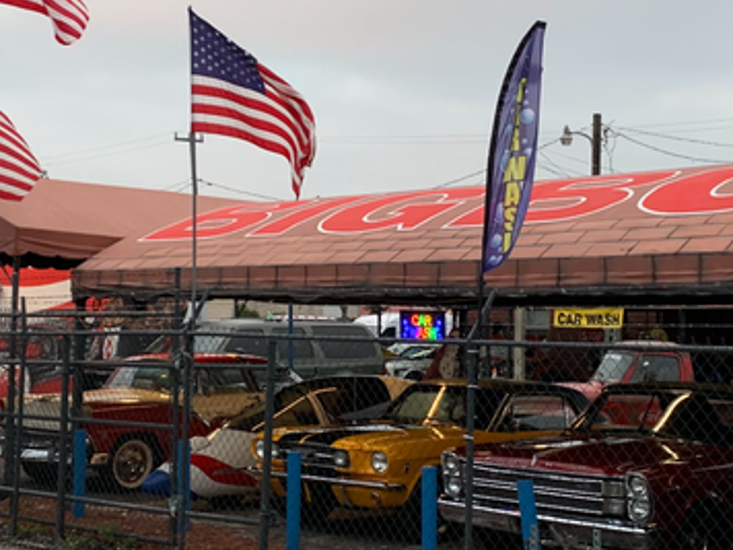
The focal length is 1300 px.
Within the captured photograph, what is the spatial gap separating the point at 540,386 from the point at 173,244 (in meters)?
6.47

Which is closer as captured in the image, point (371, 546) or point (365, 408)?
point (371, 546)

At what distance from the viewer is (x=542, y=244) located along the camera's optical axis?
1253cm

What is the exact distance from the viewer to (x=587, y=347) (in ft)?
21.7

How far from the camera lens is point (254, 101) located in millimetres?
10760

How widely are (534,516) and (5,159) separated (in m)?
8.33

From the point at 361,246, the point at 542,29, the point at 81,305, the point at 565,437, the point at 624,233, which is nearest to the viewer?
the point at 542,29

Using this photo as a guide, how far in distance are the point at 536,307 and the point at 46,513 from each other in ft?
16.5

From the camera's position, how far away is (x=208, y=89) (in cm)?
1051

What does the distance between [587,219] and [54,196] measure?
10.6 m

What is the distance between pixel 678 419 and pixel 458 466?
71.7 inches

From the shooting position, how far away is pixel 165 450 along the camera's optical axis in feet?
42.0

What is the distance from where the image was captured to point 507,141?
28.6ft

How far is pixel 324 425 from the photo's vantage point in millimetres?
12848

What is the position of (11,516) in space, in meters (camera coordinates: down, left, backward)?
(2.04, 3.01, -10.83)

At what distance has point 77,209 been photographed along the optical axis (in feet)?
67.7

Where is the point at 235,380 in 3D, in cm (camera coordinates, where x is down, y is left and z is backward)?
(120, 150, -1476)

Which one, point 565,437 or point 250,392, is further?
point 250,392

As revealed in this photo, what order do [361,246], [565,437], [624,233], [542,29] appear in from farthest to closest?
[361,246] → [624,233] → [565,437] → [542,29]

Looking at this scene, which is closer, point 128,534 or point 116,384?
point 128,534

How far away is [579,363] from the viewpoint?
2068 centimetres

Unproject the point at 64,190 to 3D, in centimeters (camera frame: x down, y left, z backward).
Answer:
(-139, 498, -2142)

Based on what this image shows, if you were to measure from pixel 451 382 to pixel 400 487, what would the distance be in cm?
190
